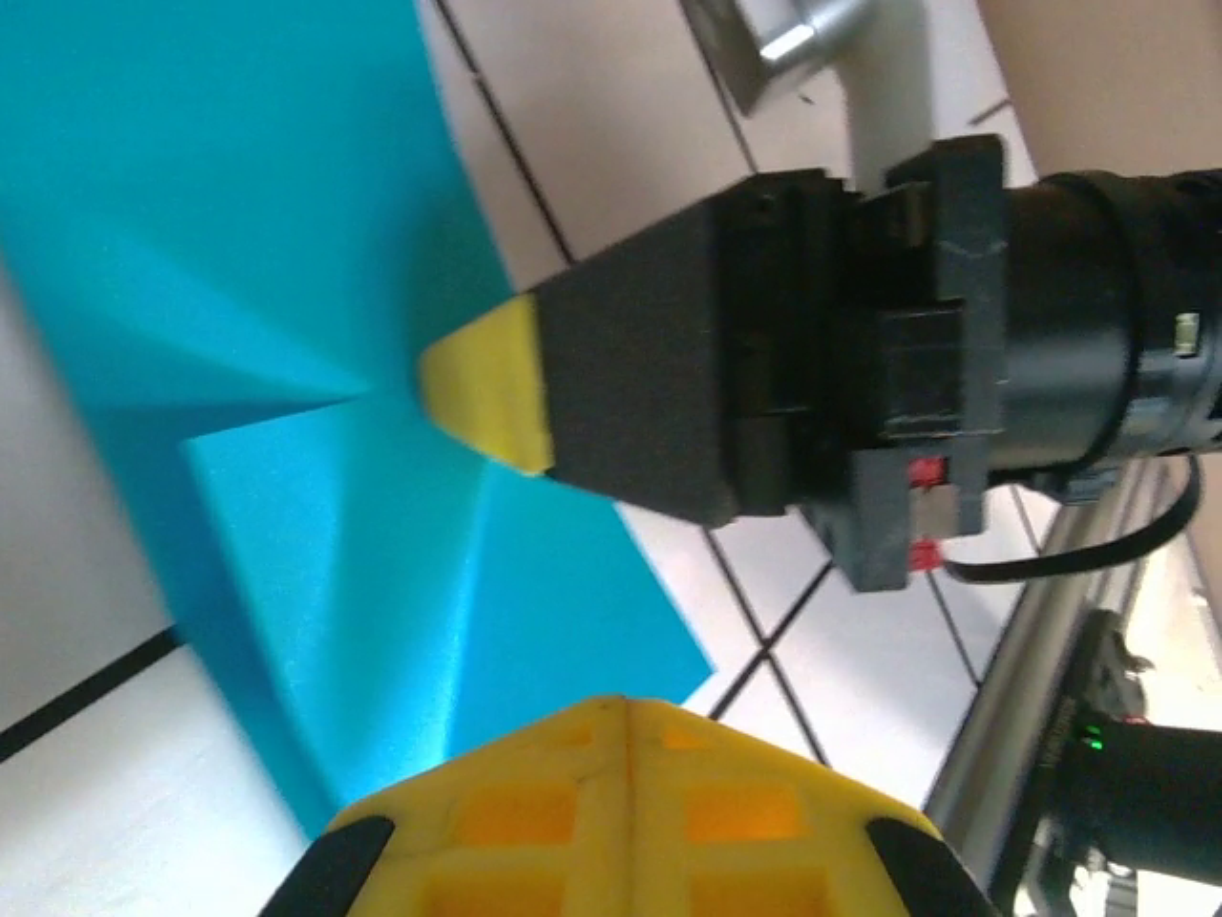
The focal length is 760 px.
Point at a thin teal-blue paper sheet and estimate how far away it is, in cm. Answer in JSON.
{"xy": [243, 234], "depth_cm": 14.5}
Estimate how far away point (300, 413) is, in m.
0.141
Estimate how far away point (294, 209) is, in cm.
15.3
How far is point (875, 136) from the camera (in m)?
0.137
